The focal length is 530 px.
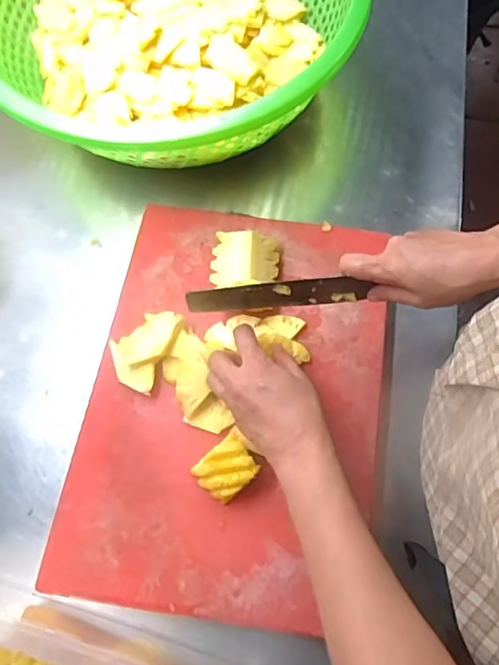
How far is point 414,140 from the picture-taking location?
659 mm

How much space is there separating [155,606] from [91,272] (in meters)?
0.35

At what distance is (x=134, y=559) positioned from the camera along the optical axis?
0.54 meters

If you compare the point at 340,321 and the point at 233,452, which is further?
the point at 340,321

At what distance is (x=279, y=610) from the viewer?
52.1 cm

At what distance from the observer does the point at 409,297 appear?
1.515 ft

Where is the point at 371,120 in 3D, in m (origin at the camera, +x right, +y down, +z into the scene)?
(0.166, -0.289, 0.670)

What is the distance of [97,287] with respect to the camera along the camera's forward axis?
2.097ft

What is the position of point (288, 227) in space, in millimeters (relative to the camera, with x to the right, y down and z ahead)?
(48, -127, 614)

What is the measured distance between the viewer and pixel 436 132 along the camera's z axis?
658 mm

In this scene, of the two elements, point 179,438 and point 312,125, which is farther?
point 312,125

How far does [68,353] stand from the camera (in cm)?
61.9

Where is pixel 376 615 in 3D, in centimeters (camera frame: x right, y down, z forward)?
(8.4, 17.7, 36.9)

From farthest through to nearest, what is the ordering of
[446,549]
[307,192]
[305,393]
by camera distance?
[307,192]
[305,393]
[446,549]

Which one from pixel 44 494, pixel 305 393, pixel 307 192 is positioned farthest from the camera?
pixel 307 192

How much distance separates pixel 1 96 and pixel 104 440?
1.168 ft

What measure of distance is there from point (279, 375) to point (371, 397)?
124 millimetres

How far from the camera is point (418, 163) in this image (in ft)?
2.13

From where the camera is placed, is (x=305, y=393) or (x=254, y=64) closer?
(x=305, y=393)

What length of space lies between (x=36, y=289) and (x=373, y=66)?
52.9 centimetres

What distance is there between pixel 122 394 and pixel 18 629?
21.8 cm

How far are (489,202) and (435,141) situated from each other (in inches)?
39.77

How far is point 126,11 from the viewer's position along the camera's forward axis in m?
0.64
